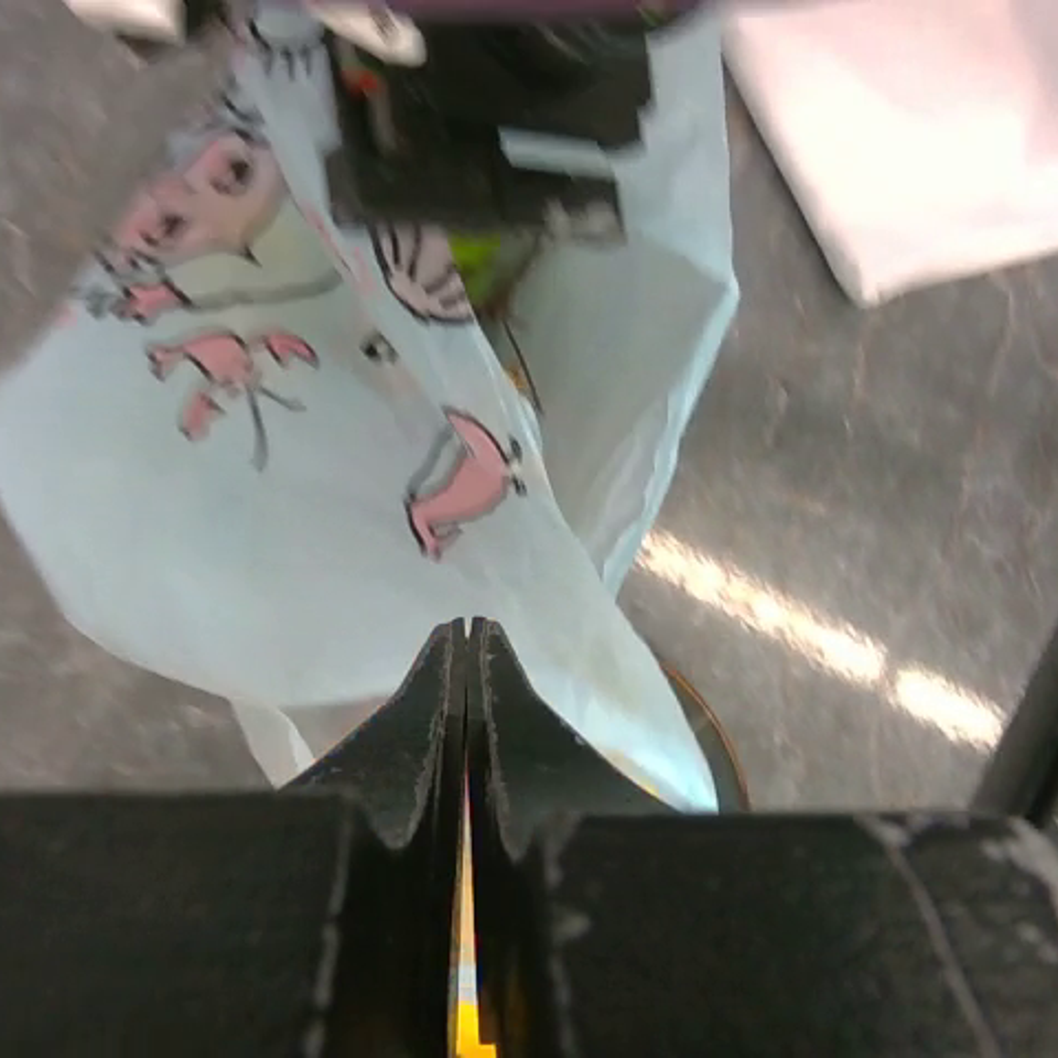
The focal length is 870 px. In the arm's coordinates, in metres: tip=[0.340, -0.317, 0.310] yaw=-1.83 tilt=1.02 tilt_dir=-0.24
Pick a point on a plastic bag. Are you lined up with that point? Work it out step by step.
Plastic bag: pixel (272, 463)
Spot straight below the gripper: (497, 646)
Error right in the picture ≈ -0.085 m
Error up in the picture ≈ 0.071 m
Picture right, in the arm's axes = (cos(yaw), sin(yaw)) = (cos(-1.83), sin(-1.83)) = (-0.256, -0.967)
Picture up, in the arm's axes = (-sin(yaw), cos(yaw)) = (0.967, -0.256)
Move = error right * picture right + error up * picture up = -0.085 * (-0.256, -0.967) + 0.071 * (0.967, -0.256) = (0.090, 0.064) m
Goal = tip + move = (0.340, -0.317) + (0.090, 0.064) = (0.430, -0.253) m
Length of the move = sqrt(0.090^2 + 0.064^2) = 0.110 m
Lined up (within 0.02 m)? 0.110 >= 0.02, so no
